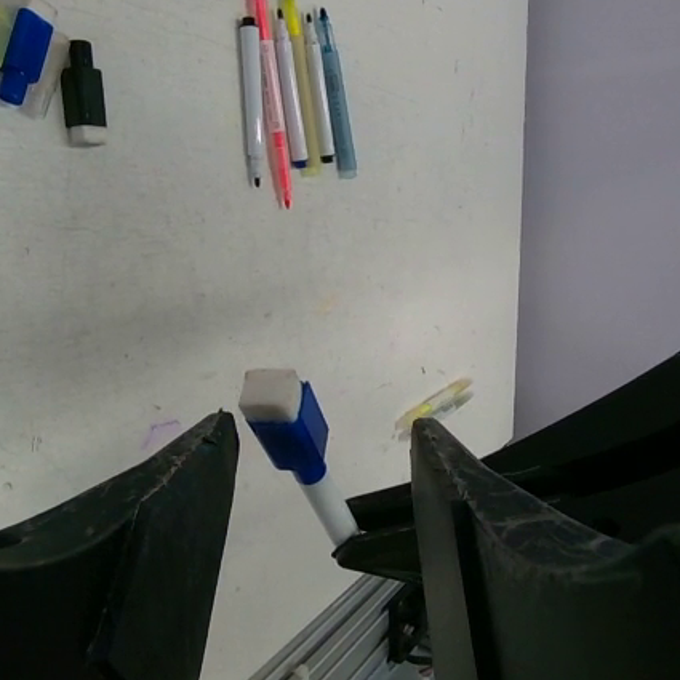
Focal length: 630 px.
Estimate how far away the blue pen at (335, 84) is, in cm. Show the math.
Real span ≈ 10.3 cm
Opposite edges: (325, 10), (348, 177)
Span in the image = √((348 - 325)² + (177 - 10)²) = 169 px
Depth = focal length · real span / span in the image = 630 · 10.3 / 169 = 38.4 cm
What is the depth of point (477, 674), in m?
0.076
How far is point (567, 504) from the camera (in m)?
0.190
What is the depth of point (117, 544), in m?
0.077
